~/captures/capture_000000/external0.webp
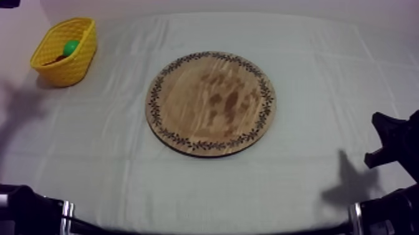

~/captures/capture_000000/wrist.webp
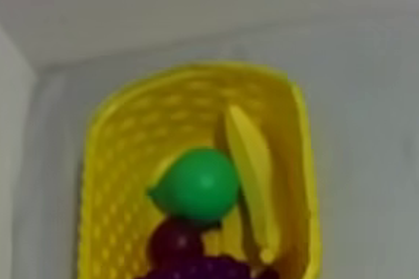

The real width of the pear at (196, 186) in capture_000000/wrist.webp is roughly 7.2 cm.
